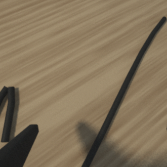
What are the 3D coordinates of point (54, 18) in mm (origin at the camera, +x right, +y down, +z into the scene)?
(-34, -80, 212)

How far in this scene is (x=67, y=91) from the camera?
0.556 ft

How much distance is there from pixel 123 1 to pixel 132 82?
0.405 feet

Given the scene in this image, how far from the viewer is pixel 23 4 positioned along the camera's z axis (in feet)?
0.73

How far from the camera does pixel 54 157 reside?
0.14m

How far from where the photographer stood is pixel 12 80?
177mm

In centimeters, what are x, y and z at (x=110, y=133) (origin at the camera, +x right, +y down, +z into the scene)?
(2.5, 4.6, 15.1)

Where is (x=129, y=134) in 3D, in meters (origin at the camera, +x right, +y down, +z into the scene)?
(0.042, 0.047, 0.149)

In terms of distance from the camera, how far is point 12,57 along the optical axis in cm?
18.8

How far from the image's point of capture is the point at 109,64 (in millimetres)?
182

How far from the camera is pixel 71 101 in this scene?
0.17 metres

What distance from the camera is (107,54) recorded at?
0.616 feet

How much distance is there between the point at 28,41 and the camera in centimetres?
19.7
